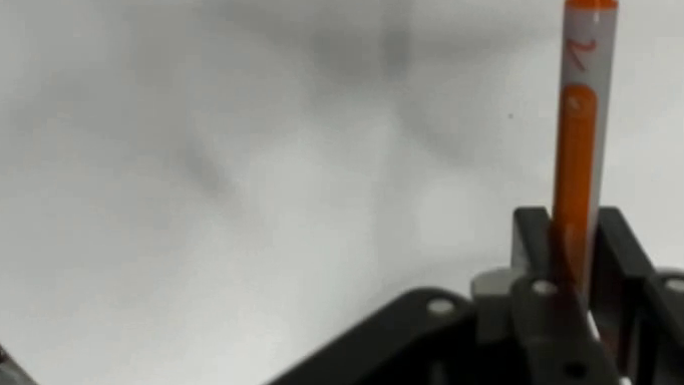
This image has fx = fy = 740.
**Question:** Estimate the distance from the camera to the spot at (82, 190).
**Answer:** Roughly 32.7 cm.

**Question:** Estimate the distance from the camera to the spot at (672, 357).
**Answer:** Roughly 10.9 cm.

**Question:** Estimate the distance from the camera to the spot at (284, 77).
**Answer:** Roughly 30.1 cm.

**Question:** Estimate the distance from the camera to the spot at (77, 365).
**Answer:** Roughly 36.8 cm.

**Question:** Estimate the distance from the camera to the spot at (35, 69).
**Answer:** Roughly 30.4 cm.

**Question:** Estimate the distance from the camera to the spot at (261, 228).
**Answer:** Roughly 33.2 cm.

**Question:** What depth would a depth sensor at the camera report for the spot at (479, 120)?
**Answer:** Approximately 30.5 cm.

